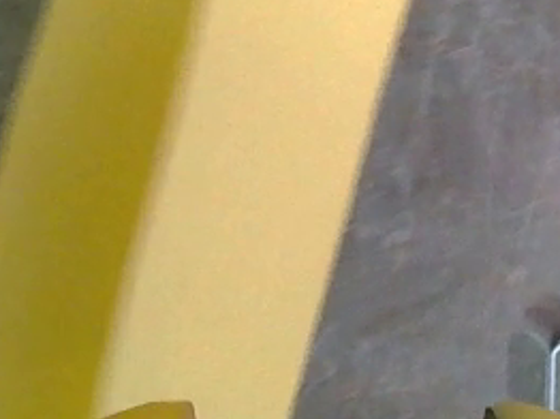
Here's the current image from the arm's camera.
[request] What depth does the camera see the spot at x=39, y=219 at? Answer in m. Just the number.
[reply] 0.144
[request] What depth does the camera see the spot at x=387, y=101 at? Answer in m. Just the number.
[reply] 0.242
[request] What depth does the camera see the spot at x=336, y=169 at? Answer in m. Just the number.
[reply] 0.188
